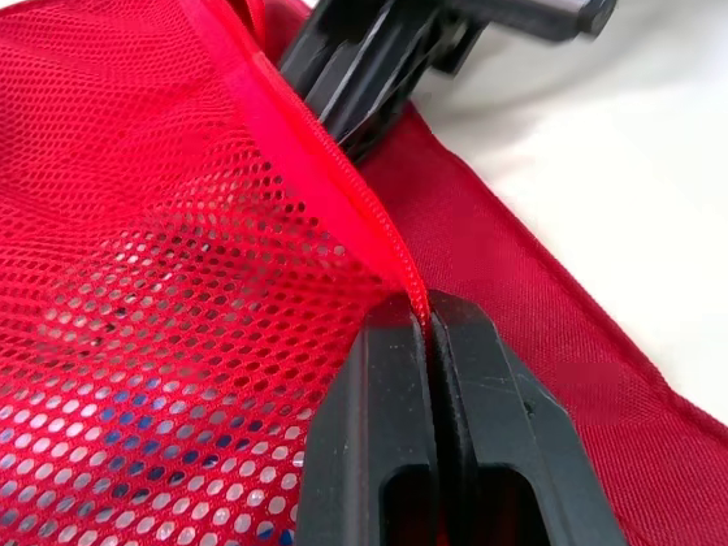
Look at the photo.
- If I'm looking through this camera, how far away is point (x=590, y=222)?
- 12.8cm.
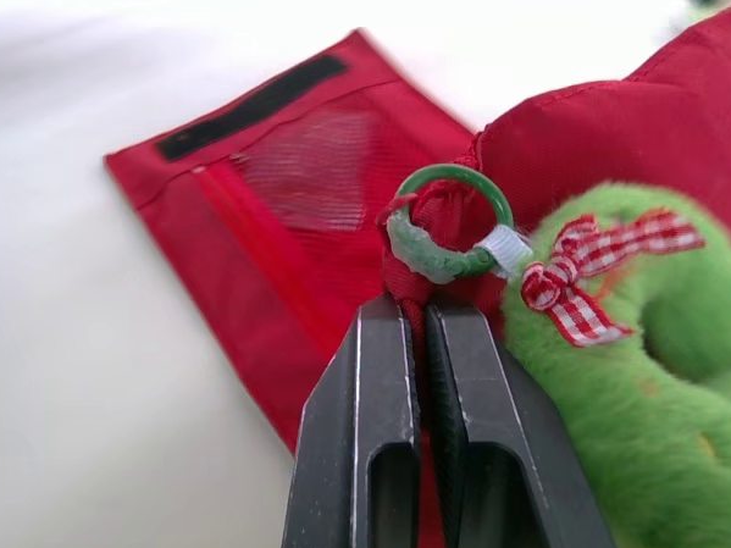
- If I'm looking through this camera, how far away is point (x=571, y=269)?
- 8.1cm.
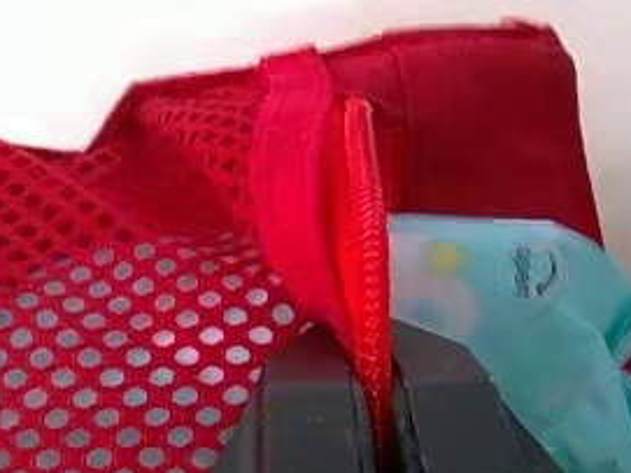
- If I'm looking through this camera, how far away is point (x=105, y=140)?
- 15.1cm.
